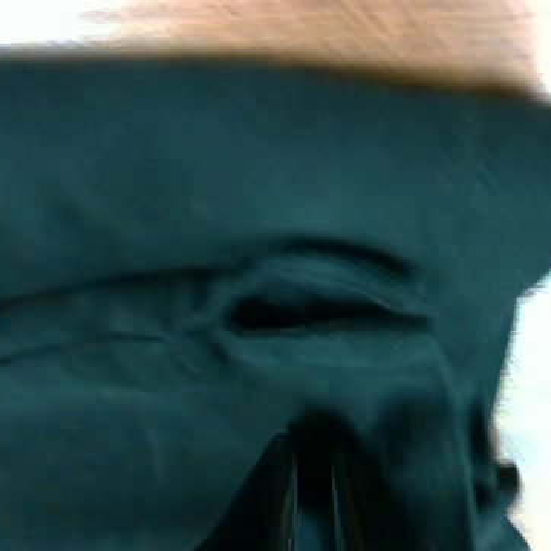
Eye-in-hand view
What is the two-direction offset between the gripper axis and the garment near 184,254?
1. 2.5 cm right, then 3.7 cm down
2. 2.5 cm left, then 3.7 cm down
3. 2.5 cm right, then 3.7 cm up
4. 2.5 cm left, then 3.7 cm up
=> 4
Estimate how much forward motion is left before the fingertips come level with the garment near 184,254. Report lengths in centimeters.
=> 1.1 cm
